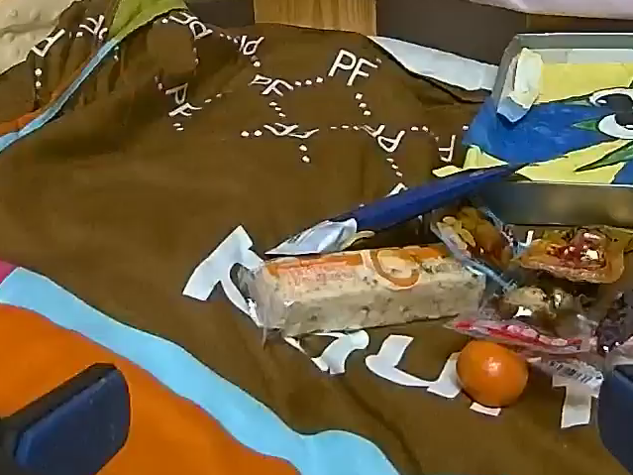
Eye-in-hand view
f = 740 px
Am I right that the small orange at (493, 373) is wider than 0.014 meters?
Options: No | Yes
Yes
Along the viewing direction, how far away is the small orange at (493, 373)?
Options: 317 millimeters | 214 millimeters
317 millimeters
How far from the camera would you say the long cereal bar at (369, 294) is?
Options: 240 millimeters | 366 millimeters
366 millimeters
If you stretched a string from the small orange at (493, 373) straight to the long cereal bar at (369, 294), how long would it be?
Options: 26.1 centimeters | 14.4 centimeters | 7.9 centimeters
7.9 centimeters
